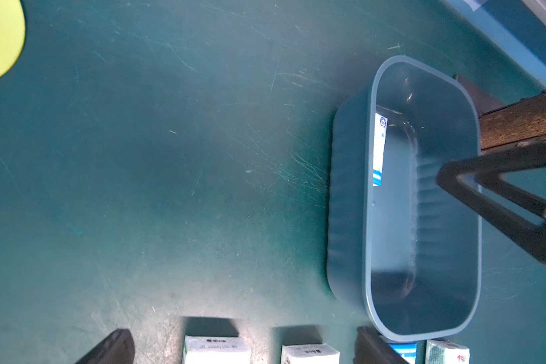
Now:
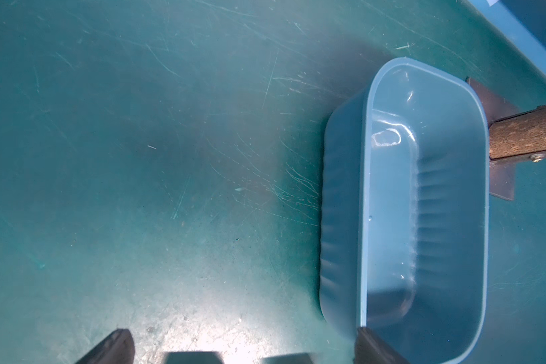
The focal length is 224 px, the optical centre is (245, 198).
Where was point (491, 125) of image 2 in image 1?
[480, 118]
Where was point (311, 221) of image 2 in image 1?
[314, 202]
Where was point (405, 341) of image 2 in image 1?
[405, 313]
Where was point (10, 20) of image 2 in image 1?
[56, 23]
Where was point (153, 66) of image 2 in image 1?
[174, 62]
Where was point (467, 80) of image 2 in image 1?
[455, 77]
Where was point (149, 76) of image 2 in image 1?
[170, 71]
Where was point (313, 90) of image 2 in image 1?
[314, 84]
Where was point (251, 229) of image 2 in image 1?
[260, 207]
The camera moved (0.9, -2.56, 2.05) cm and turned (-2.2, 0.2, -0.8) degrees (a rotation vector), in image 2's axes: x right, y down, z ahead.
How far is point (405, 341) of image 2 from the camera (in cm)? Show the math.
In image 1: (405, 313)
Lens distortion: small, but non-square pixels can throw off triangulation
Estimated depth ≈ 22.4 cm
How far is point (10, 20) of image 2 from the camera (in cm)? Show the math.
In image 1: (56, 23)
Lens distortion: small, but non-square pixels can throw off triangulation
Estimated depth ≈ 14.4 cm
